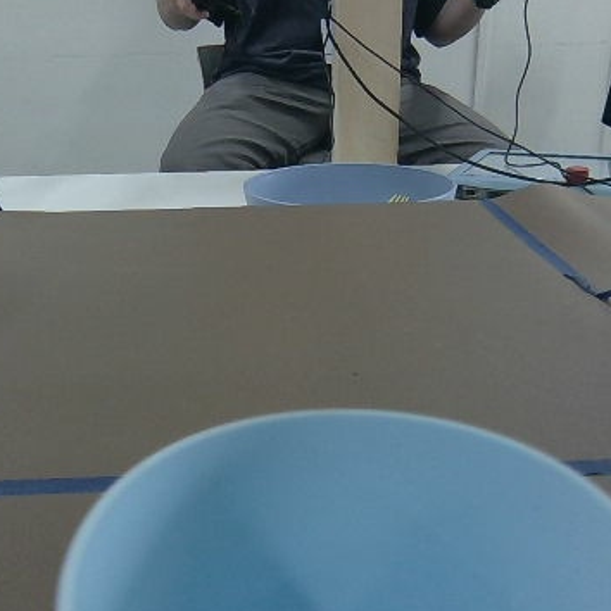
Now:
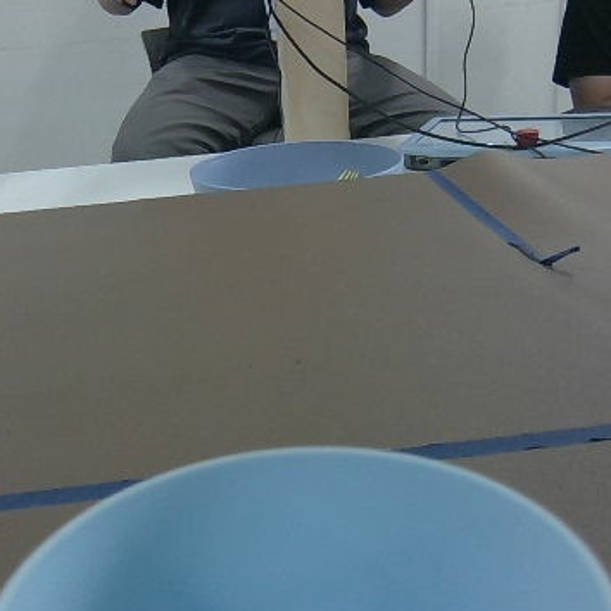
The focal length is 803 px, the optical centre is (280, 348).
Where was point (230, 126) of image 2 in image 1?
[278, 145]
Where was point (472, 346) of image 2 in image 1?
[528, 371]
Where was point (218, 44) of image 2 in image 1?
[272, 63]
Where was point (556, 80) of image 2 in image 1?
[606, 121]
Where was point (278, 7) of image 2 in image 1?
[336, 32]
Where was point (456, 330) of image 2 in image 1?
[512, 355]
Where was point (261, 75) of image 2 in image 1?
[312, 96]
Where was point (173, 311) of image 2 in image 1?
[230, 316]
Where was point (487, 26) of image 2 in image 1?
[540, 64]
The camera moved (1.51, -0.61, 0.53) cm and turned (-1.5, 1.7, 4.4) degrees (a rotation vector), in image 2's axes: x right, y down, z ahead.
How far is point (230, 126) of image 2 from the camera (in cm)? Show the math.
Match in image 1: (278, 145)
Lens distortion: small
Without the rotation = (278, 145) rotated by (1.5, -1.7, -4.4) degrees = (238, 124)
Disparity in x = 238 - 230 = 8 px, too small to triangulate
Depth ~ 143.3 cm
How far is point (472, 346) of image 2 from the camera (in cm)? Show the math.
Match in image 1: (528, 371)
Lens distortion: small
Without the rotation = (528, 371) rotated by (1.5, -1.7, -4.4) degrees = (502, 332)
Disparity in x = 502 - 472 = 30 px
Pixels from centre = 502 - 280 = 222 px
Depth = (focal length * move right - pixels from centre * move ahead) / disparity = (803 * 1.51 - 222 * 0.53) / 30 = (1212.53 - 117.66) / 30 = 1094.87 / 30 = 36.5 cm
